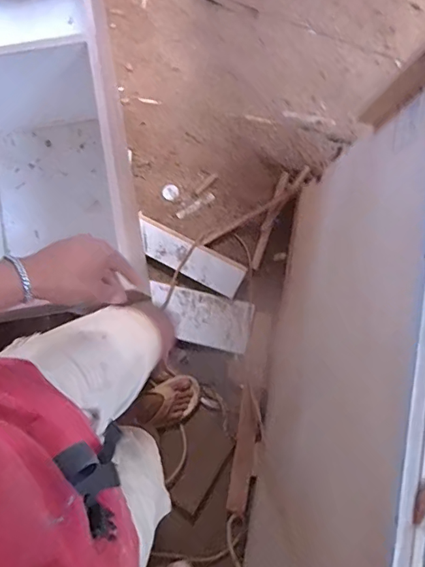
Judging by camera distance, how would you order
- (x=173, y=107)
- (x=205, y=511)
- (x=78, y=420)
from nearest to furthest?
1. (x=78, y=420)
2. (x=205, y=511)
3. (x=173, y=107)

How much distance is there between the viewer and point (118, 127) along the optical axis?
1.490 meters

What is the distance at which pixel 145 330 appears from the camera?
71.7 centimetres

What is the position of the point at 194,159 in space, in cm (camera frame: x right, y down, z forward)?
(-6.3, -41.9, 151.0)

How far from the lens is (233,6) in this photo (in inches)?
61.71

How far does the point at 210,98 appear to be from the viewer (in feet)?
5.092

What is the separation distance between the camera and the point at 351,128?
4.941 feet

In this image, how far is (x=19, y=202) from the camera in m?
1.438

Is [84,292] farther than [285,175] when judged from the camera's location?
No

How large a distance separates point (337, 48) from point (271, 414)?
4.094 ft

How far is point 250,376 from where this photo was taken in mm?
1426

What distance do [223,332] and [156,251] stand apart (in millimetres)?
331

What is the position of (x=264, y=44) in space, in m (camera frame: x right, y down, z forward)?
(0.179, -0.837, 1.563)

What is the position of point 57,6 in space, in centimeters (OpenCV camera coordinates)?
(-52.9, -94.0, 146.9)

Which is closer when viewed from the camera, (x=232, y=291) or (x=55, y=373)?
(x=55, y=373)

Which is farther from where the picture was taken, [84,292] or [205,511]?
[205,511]

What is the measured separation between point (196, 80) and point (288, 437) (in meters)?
1.203

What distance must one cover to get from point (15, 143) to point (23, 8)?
1.931 feet

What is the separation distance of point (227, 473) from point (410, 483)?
35.90 inches

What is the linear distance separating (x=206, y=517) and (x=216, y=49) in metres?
1.513

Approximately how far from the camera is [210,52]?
156.5cm

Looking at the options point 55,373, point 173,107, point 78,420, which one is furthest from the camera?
point 173,107

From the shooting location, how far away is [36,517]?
0.350 meters
